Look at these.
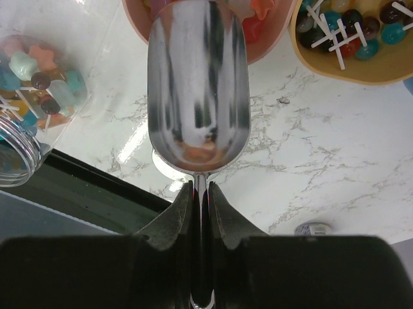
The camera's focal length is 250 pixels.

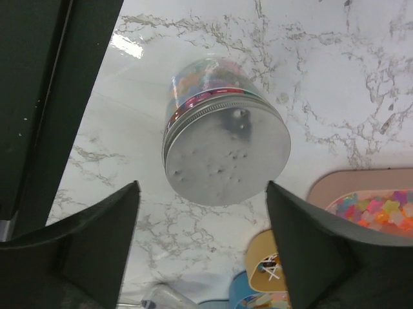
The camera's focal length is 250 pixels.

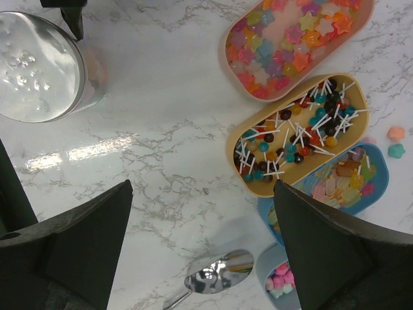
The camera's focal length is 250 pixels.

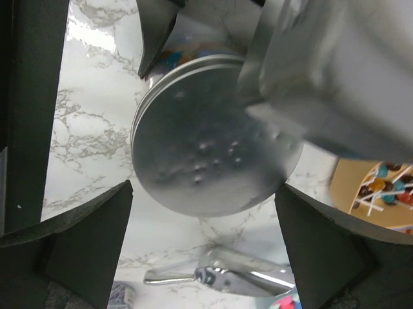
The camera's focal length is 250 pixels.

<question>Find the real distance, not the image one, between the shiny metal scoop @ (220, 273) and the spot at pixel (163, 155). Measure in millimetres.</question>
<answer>222 millimeters.</answer>
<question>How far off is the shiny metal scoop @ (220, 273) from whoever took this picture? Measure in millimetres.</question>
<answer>288 millimeters.</answer>
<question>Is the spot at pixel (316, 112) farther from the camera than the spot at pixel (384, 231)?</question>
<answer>Nope.</answer>
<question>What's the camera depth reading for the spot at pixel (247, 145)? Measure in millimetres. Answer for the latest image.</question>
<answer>125 millimeters.</answer>
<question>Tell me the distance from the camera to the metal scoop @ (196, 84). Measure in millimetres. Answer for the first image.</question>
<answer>110 millimeters.</answer>
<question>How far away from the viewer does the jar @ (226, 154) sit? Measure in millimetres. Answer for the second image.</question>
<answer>161 millimeters.</answer>
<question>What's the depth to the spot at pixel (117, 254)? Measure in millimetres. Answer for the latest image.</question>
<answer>125 millimeters.</answer>
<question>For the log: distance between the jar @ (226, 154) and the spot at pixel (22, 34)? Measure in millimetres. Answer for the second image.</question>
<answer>192 millimeters.</answer>
